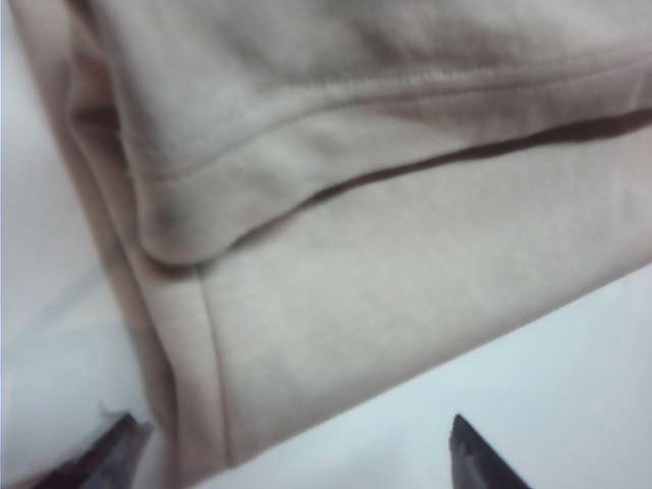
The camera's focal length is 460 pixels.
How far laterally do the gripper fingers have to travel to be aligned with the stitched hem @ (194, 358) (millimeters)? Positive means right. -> -23
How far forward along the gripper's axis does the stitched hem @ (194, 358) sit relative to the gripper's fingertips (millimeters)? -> 15
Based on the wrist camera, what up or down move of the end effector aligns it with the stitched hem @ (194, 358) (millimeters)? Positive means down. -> -6
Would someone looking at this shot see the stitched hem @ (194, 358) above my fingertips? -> yes
